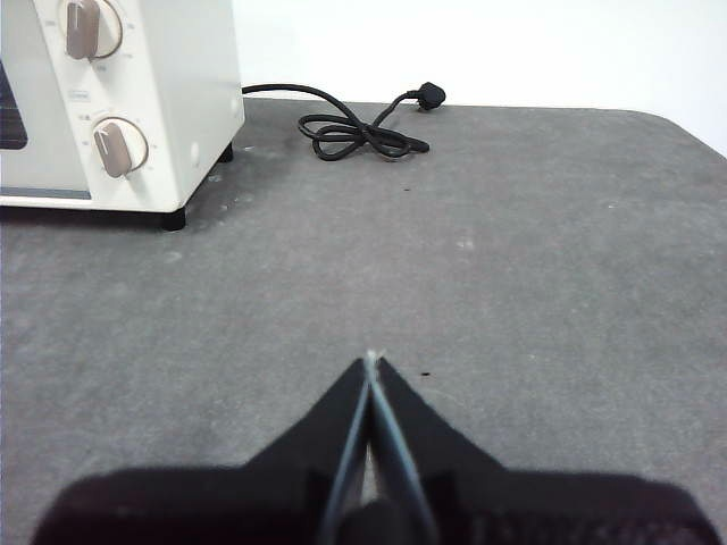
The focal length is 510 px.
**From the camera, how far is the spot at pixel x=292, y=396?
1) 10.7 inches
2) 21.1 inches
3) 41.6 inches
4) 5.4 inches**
1) 10.7 inches

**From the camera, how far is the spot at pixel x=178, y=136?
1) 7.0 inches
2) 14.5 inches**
2) 14.5 inches

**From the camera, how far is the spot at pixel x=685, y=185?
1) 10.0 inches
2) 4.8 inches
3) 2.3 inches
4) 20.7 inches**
4) 20.7 inches

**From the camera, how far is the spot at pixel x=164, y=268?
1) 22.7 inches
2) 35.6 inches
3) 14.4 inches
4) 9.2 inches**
3) 14.4 inches

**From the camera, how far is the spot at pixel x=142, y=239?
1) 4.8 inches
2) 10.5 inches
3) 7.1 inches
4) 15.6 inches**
4) 15.6 inches

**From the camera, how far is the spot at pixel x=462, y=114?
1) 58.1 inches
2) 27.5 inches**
2) 27.5 inches

